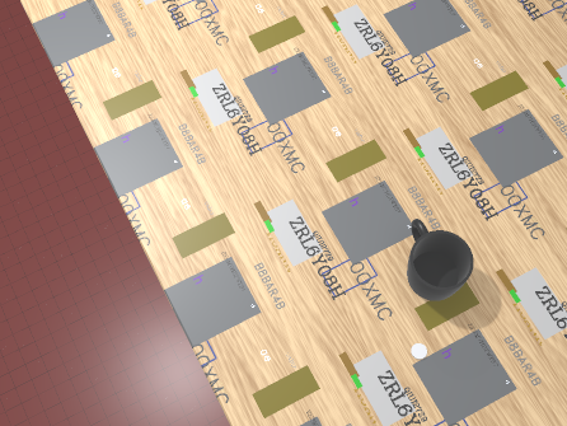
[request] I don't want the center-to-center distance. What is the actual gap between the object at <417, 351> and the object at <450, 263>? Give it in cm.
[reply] 5.4
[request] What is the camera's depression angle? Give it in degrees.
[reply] 68
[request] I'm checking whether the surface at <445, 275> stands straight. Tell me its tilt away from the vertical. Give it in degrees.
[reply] 90
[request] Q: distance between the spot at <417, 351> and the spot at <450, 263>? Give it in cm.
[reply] 11.7
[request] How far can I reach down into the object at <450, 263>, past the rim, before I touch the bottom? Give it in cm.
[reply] 5.4
